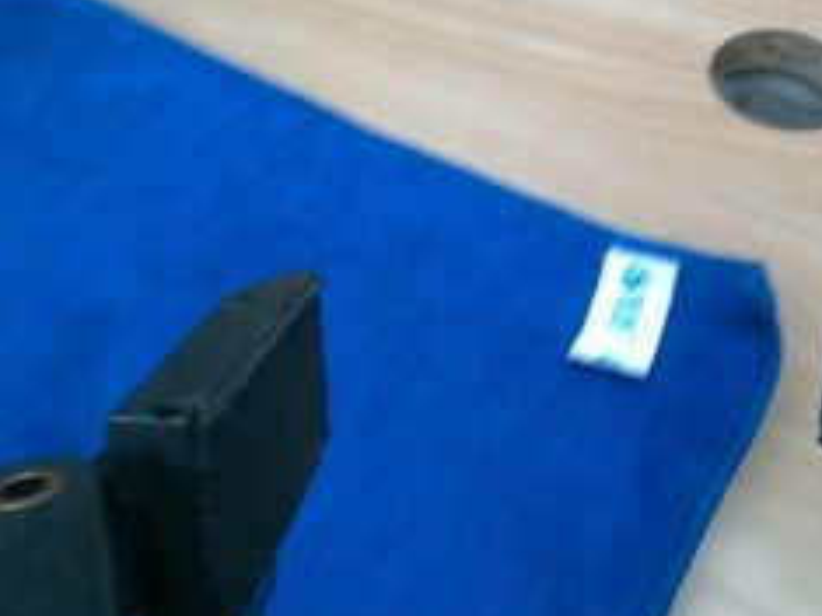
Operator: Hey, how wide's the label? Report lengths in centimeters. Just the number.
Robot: 1.9
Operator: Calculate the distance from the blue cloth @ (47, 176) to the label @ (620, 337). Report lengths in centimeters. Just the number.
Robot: 18.3
